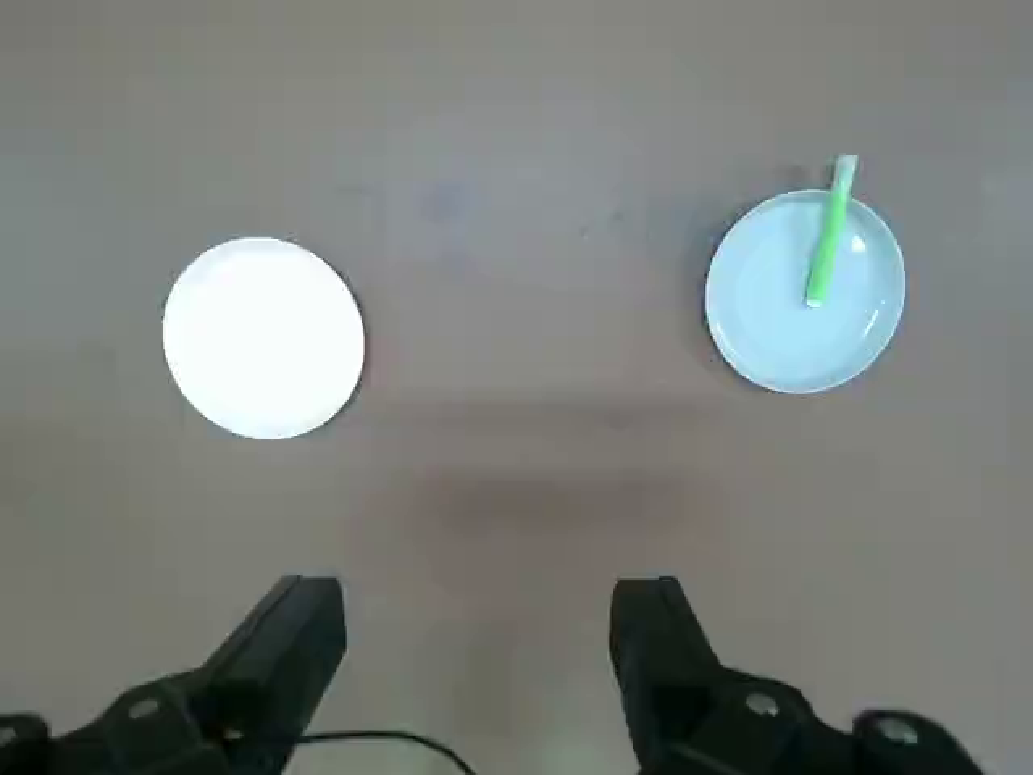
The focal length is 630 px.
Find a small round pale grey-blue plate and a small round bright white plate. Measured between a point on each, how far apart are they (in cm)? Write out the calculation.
Small round pale grey-blue plate: at (775, 347), depth ≈ 58.6 cm
Small round bright white plate: at (263, 338), depth ≈ 58.4 cm
Gap in the image plane ≈ 48.0 cm
Depth gap = 58.6 - 58.4 = 0.2 cm
Straight-line distance = √(gap in the image plane² + depth gap²) = √(48.0² + 0.2²) = 48.0 cm
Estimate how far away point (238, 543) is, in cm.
61.8
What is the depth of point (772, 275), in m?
0.575
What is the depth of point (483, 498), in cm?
61.2
